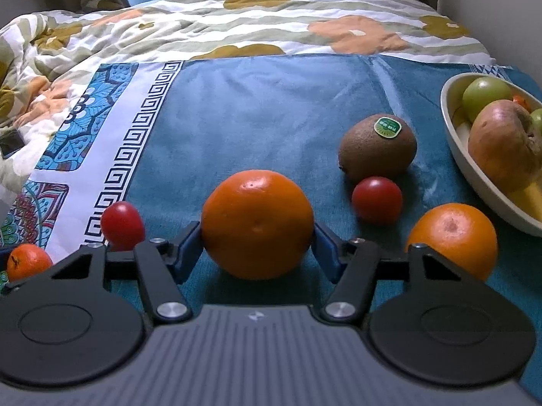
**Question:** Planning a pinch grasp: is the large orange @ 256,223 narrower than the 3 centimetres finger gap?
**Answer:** No

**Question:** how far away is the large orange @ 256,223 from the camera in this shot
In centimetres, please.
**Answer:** 11.9

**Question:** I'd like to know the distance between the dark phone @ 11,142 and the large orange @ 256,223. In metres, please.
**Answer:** 0.831

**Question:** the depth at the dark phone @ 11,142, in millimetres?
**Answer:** 584

